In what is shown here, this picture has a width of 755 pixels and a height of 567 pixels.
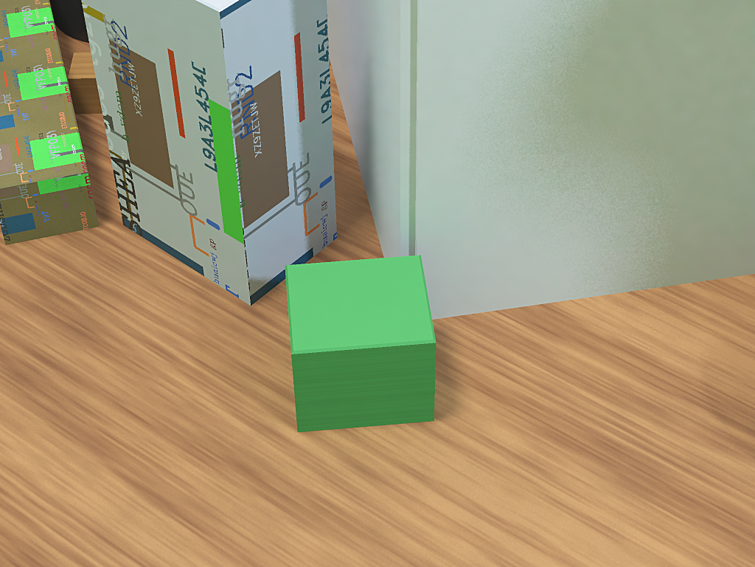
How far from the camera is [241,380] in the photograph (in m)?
0.623

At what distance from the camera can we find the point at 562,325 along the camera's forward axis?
0.645 metres

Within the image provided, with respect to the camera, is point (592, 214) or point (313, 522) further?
point (592, 214)

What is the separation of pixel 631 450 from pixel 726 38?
0.572ft

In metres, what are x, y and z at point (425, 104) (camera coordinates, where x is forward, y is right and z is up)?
(0.561, 0.019, 0.071)

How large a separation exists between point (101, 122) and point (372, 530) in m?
0.304

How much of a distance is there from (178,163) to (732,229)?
0.831ft

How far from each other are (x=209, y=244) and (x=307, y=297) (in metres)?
0.081

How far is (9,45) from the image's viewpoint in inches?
29.34

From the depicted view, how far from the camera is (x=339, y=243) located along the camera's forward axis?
68.6cm

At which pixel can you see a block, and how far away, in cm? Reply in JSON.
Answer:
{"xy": [360, 343], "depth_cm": 56.8}

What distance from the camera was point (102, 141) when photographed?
29.33 inches

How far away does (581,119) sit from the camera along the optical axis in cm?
58.1

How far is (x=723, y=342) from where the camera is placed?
2.087 feet

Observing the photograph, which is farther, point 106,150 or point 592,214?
point 106,150

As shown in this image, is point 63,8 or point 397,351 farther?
point 63,8

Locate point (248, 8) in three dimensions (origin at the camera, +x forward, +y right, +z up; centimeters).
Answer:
(55.5, -5.1, 10.8)

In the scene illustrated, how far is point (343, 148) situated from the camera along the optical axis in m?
0.738
